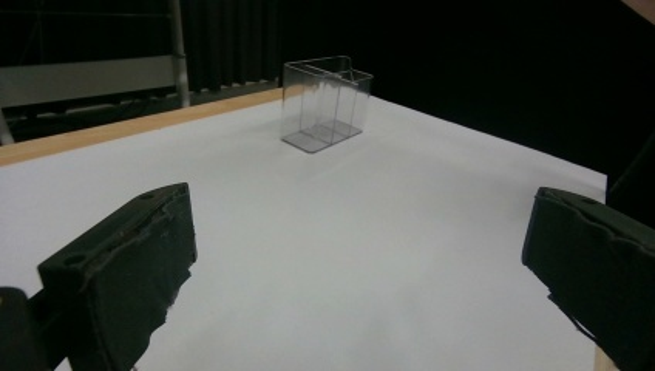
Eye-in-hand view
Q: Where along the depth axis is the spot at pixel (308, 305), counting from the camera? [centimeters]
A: 23.8 centimeters
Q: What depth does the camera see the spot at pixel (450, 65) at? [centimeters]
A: 108.6 centimeters
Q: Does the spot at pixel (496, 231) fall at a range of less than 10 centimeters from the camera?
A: no
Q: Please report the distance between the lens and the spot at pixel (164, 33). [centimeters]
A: 190.4 centimeters
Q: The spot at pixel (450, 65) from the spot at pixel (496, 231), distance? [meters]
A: 0.890 meters
